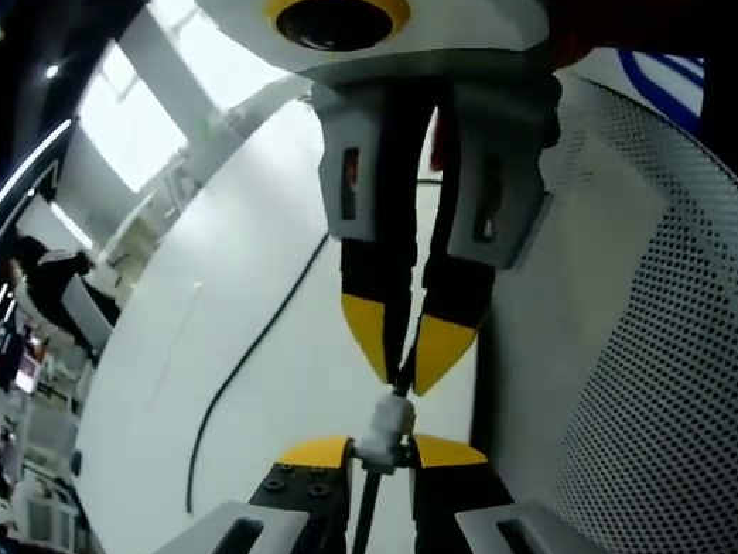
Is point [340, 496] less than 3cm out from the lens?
no
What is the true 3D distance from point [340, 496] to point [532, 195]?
9.9cm
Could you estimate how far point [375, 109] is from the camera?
9.0cm
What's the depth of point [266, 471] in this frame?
26.9cm
